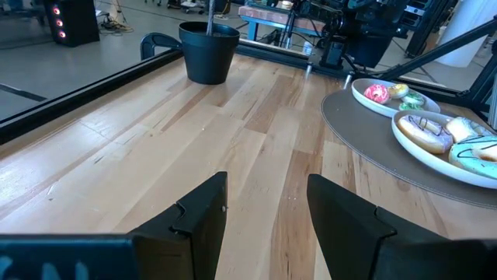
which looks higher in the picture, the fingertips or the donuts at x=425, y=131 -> the donuts at x=425, y=131
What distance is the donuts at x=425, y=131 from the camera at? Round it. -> 0.40m
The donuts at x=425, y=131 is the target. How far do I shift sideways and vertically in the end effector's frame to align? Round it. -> right 0.27m / down 0.06m
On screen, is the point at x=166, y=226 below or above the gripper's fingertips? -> below
